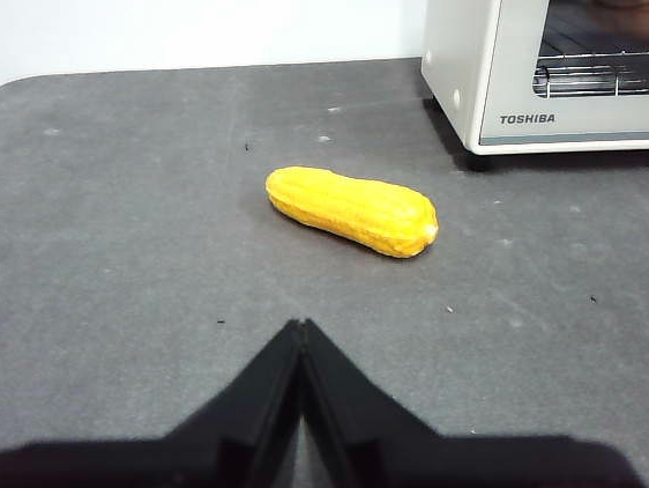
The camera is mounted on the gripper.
Side to side, the width of the yellow-orange ribbed vegetable located at column 389, row 217 is about 3.9 cm.
The depth at the yellow-orange ribbed vegetable located at column 389, row 217 is 32.7 cm.
